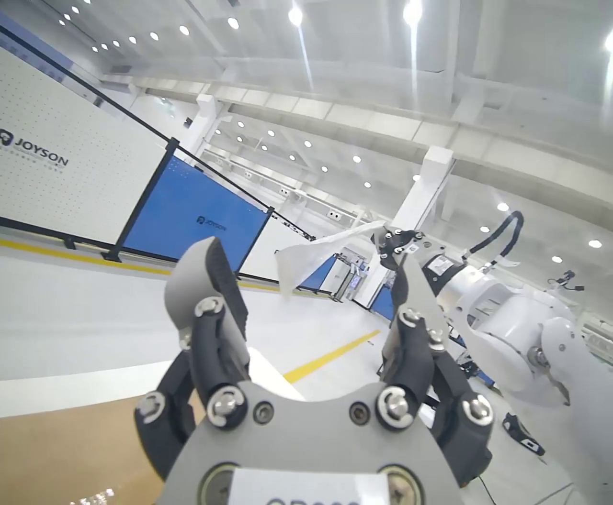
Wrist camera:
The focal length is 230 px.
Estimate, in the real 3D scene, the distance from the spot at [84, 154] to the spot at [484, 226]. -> 9.13 meters
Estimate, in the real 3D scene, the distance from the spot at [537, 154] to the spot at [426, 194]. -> 2.64 meters
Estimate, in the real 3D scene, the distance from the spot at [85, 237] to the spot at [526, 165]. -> 7.96 meters
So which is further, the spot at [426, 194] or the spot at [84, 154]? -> the spot at [426, 194]
